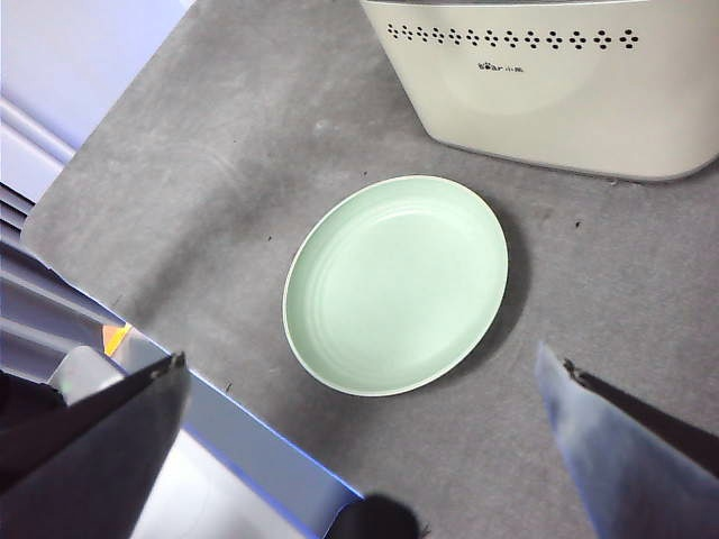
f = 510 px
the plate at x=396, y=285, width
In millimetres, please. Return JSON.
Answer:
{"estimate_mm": 196}
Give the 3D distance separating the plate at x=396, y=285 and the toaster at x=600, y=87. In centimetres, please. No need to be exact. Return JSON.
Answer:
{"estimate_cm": 21}
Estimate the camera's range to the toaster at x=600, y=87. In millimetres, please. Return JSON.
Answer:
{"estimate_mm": 306}
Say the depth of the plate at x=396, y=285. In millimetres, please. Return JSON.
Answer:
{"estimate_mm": 426}
